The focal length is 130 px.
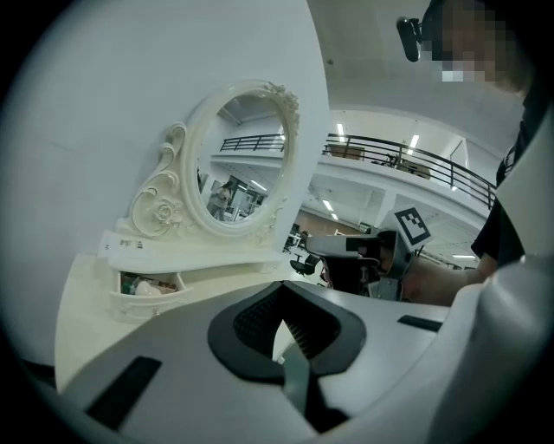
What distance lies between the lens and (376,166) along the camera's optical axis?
7.194 ft

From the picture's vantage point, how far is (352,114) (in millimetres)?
2897

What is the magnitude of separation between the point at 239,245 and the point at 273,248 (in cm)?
33.4

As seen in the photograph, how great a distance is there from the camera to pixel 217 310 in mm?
62

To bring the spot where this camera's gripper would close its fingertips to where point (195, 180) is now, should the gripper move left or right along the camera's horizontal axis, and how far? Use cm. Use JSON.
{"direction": "left", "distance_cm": 25.1}

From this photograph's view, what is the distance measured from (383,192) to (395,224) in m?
2.992

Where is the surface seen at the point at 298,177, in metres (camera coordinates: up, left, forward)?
(0.272, -0.125, 0.795)

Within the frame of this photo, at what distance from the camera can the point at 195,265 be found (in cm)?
30.4

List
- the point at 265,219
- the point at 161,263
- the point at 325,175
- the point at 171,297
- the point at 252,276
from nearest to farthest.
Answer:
the point at 171,297
the point at 161,263
the point at 252,276
the point at 265,219
the point at 325,175

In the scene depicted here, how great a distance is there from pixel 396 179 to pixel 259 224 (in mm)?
2864

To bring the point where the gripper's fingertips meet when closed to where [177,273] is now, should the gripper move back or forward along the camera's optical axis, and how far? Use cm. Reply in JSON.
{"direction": "forward", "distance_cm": 15.2}

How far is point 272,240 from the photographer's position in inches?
31.08

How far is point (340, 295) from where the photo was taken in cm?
7.8

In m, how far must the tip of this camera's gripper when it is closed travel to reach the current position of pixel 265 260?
0.503

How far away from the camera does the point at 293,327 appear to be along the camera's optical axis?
0.289ft

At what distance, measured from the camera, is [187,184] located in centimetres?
32.2

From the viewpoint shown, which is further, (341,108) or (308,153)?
(341,108)

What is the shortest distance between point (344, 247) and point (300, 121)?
2.310ft

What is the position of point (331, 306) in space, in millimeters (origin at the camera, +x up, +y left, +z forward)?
(-50, -31, 65)

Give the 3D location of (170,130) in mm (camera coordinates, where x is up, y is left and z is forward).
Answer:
(230, 276, 237)

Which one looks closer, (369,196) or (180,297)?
(180,297)

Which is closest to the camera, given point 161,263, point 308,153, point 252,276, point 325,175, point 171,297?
point 171,297

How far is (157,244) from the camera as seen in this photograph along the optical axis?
28.9cm

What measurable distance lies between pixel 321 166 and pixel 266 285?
3207 mm

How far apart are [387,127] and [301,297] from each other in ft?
14.780

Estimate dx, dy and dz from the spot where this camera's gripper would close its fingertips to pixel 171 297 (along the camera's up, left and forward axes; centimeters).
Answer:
(-9.9, 21.7, 8.4)

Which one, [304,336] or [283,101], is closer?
[304,336]
